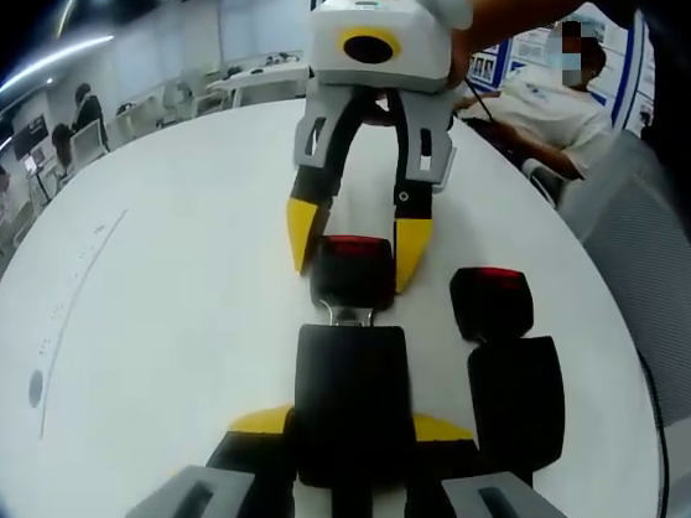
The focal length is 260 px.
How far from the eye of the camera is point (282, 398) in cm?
12.0

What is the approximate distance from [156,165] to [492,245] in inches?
19.36

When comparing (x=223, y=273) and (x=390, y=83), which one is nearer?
(x=390, y=83)

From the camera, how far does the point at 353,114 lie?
0.525ft

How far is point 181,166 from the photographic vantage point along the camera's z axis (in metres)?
0.320

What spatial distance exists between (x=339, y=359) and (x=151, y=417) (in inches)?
4.78

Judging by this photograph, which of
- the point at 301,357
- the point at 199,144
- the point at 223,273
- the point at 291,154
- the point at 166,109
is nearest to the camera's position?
the point at 301,357

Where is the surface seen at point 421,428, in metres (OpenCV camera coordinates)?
(0.030, 0.064, 0.083)

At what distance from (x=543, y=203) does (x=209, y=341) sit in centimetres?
40.7

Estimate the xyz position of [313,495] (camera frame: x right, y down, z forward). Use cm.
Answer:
(-1.5, 10.9, 8.5)

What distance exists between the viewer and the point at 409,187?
15.1 centimetres

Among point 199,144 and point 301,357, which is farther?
point 199,144

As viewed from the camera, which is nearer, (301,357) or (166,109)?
(301,357)

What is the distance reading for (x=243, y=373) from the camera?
12.8cm

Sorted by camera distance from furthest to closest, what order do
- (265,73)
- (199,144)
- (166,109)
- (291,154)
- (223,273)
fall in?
(166,109) > (265,73) > (199,144) > (291,154) > (223,273)

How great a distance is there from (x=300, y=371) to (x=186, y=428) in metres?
0.080

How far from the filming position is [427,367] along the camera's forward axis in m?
0.135

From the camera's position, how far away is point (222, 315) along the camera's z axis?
6.06 inches

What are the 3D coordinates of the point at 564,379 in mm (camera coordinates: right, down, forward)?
(157, 80, 123)

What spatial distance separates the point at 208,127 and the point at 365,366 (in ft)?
1.897

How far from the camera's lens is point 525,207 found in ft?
0.880

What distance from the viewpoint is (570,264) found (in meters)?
0.204

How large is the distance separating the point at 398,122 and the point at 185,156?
1.176 ft
